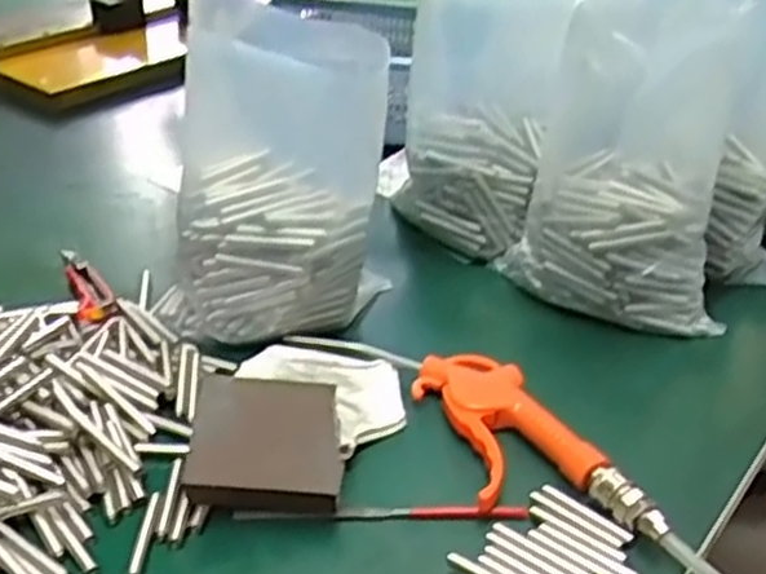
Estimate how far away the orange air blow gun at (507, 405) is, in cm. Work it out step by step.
Endpoints: (469, 354), (657, 539)
Real size ≈ 15.5 cm
Apparent size = sqrt((657 - 469)^2 + (539 - 354)^2) = 264 px
Focal length ≈ 910 px
Depth = focal length * real size / apparent size = 910 * 15.5 / 264 = 53.4 cm
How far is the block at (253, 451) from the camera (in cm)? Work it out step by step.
Endpoints: (184, 463), (344, 463)
Real size ≈ 8.9 cm
Apparent size = 344 - 184 = 160 px
Depth = focal length * real size / apparent size = 910 * 8.9 / 160 = 50.6 cm
